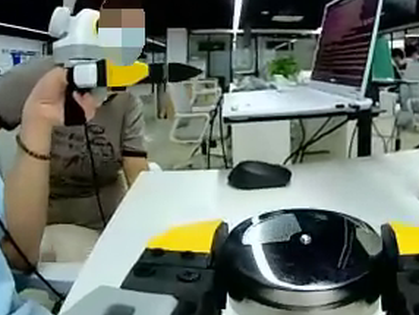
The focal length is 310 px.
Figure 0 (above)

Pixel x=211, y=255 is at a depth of 9 centimetres.
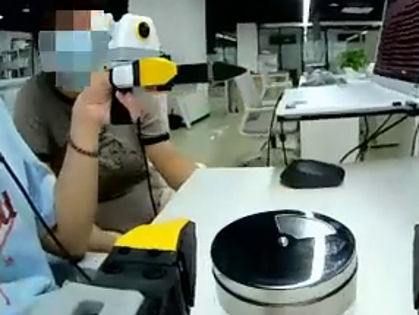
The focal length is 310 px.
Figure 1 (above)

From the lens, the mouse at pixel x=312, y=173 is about 45 centimetres away.
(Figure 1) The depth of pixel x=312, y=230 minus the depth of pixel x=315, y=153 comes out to -180 centimetres.
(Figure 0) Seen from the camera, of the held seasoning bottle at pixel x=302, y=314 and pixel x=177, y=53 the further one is pixel x=177, y=53.
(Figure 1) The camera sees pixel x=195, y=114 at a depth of 491 centimetres.
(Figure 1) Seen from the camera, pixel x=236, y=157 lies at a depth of 308 centimetres.
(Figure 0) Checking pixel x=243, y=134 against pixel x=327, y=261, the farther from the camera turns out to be pixel x=243, y=134.
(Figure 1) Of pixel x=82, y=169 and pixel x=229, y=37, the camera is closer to pixel x=82, y=169.
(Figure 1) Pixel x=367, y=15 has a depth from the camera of 416 centimetres.
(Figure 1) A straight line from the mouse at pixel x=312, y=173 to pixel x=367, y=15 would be 498 centimetres long.
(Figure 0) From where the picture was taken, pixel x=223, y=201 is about 44 centimetres away.
